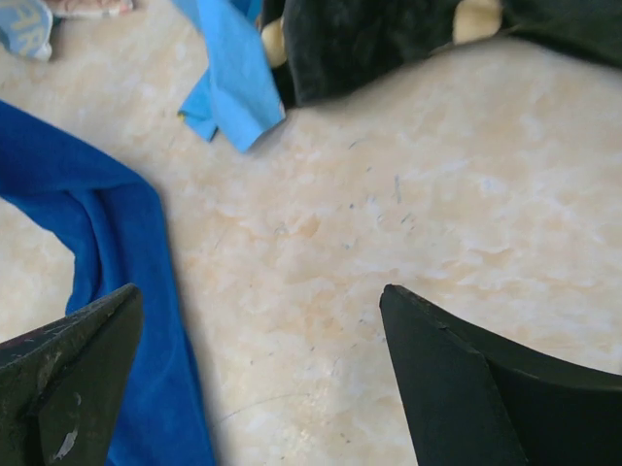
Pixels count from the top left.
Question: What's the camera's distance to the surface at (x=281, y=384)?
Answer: 0.320 m

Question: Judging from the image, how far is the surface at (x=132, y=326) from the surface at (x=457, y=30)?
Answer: 0.323 m

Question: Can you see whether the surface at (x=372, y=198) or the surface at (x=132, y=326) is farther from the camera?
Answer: the surface at (x=372, y=198)

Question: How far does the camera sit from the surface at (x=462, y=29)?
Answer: 0.332 m

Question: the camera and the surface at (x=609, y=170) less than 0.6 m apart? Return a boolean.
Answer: true

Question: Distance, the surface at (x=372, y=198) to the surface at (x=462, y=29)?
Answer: 0.145 m

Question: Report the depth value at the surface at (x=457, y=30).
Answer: 0.333 m

